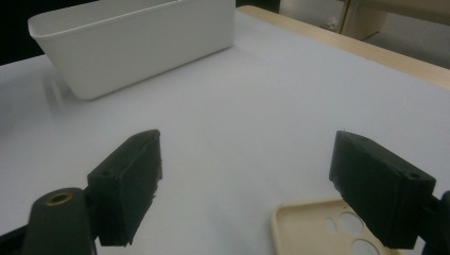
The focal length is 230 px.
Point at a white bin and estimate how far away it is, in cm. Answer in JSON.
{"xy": [111, 41], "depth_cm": 28.2}
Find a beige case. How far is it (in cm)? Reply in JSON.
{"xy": [317, 227], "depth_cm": 17.5}
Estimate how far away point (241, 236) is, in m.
0.17
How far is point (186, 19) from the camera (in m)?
0.32
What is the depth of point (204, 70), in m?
0.35
